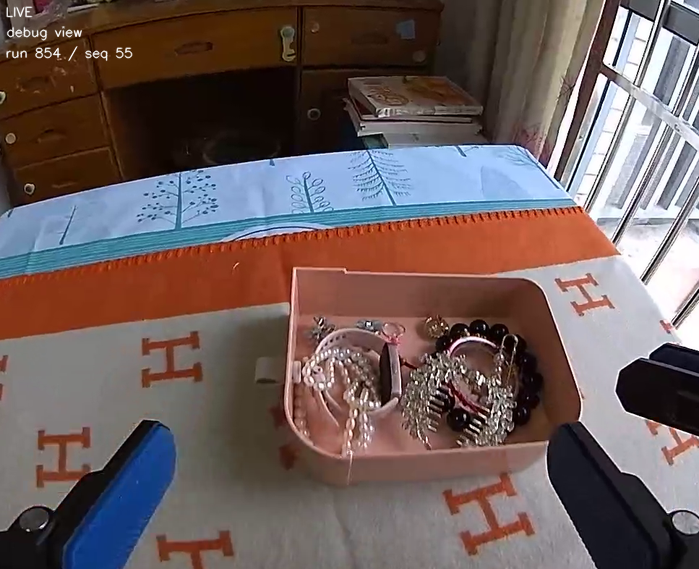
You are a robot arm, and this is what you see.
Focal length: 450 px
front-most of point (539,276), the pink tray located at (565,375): the pink tray located at (565,375)
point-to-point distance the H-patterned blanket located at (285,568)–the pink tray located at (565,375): 21 centimeters
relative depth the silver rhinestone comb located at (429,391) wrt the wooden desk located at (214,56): -65 centimeters
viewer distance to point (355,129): 89 centimeters
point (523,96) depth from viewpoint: 69 centimeters
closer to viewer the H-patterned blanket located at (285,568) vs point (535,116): the H-patterned blanket located at (285,568)
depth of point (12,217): 40 centimeters
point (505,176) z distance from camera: 48 centimeters
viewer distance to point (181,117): 127 centimeters
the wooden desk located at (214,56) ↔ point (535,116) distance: 72 centimeters
